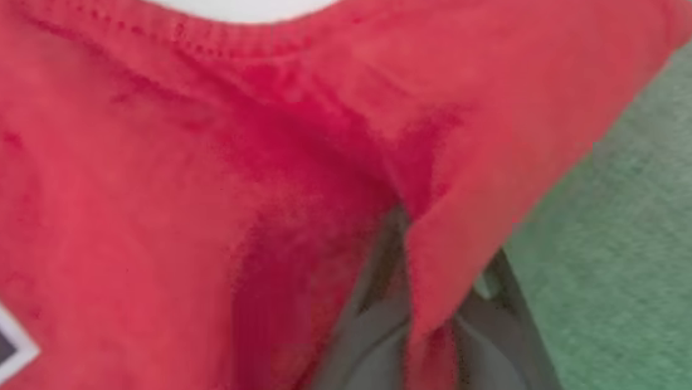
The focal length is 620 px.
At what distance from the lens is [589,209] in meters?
0.104

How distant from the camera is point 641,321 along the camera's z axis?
102 millimetres

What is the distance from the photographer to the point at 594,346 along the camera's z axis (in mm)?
104

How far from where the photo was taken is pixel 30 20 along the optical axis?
0.379ft

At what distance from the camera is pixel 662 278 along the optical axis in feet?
0.331

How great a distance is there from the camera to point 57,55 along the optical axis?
114mm
